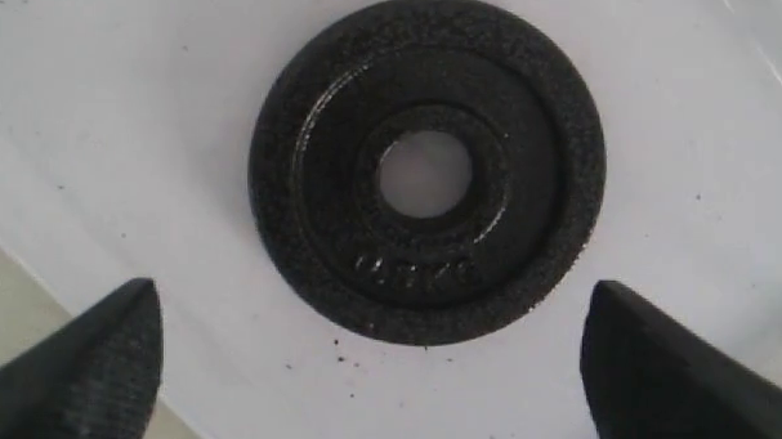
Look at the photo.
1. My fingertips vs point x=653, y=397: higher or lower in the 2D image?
higher
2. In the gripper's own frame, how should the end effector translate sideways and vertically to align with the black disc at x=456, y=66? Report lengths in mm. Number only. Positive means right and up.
19, 38
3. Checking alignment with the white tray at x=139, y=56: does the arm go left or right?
left
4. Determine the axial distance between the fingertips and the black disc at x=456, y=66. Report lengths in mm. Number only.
49
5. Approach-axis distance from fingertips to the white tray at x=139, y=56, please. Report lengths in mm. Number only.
59
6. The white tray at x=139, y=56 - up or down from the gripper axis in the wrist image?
up
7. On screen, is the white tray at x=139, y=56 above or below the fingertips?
above
